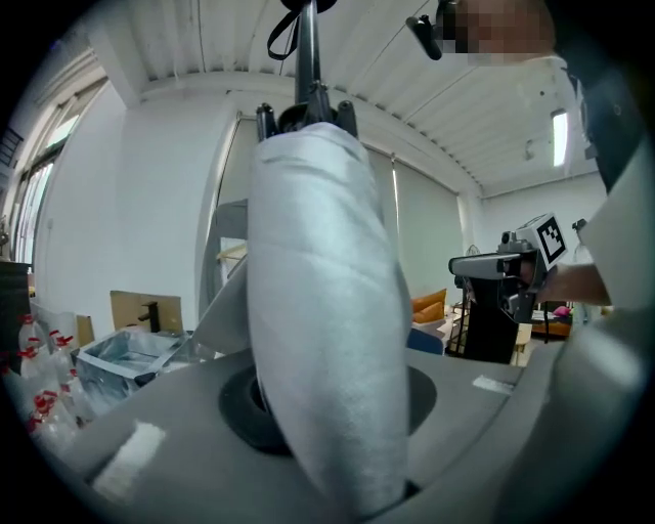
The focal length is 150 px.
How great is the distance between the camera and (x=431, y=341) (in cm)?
71.1

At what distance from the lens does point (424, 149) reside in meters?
1.657

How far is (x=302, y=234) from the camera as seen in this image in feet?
0.185

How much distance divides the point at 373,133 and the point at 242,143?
136.8cm

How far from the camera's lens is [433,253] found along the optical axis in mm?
1924

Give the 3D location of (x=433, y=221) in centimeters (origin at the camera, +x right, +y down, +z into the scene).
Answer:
(155.5, -58.8, 198.9)

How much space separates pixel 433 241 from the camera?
1.948m

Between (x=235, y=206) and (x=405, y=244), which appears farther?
(x=405, y=244)

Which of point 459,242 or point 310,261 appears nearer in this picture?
point 310,261

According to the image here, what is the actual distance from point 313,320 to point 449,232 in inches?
117.68

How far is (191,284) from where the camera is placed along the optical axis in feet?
2.423

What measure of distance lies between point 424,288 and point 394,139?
1.896m

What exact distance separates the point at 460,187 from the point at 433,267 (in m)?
2.051

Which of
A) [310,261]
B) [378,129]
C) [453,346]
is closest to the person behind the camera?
[310,261]

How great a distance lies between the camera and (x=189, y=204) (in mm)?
740

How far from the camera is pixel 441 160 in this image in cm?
182.7

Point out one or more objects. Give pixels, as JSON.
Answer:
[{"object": "umbrella", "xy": [319, 298]}]

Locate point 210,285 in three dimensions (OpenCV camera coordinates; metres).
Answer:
(-0.450, 0.091, 0.504)
